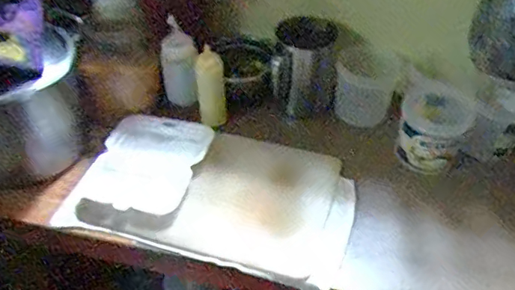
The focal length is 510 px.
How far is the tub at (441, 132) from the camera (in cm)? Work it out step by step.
Opposite edges: (455, 90), (410, 169)
Actual size ≈ 16.0 cm
Apparent size = √((455 - 410)² + (169 - 90)²) = 91 px
Depth = focal length × actual size / apparent size = 510 × 16.0 / 91 = 89.7 cm
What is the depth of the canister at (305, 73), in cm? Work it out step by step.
Opposite edges: (304, 15), (303, 117)
Actual size ≈ 19.8 cm
Apparent size = √((304 - 303)² + (117 - 15)²) = 102 px
Depth = focal length × actual size / apparent size = 510 × 19.8 / 102 = 99.0 cm
